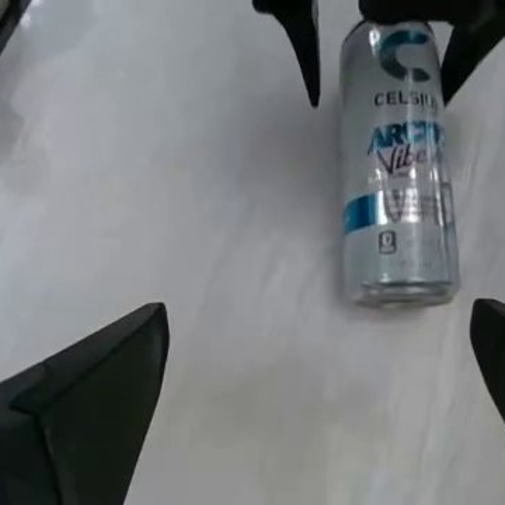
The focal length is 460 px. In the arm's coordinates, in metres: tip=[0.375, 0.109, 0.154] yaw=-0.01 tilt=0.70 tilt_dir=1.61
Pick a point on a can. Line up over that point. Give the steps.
Can: pixel (400, 250)
Spot straight below the gripper: (303, 378)
Error right in the image ≈ 0.047 m
Error up in the image ≈ 0.056 m
Image right, in the arm's axes = (cos(yaw), sin(yaw)) = (cos(-0.01), sin(-0.01)) = (1.000, -0.010)
Image up, in the arm's axes = (-sin(yaw), cos(yaw)) = (0.010, 1.000)
Move = error right × image right + error up × image up = 0.047 × (1.000, -0.010) + 0.056 × (0.010, 1.000) = (0.048, 0.056) m
Target = tip + move = (0.375, 0.109) + (0.048, 0.056) = (0.423, 0.165) m
Length of the move = √(0.048² + 0.056²) = 0.074 m
Lined up already (within 0.02 m)? 0.074 ≥ 0.02, so no
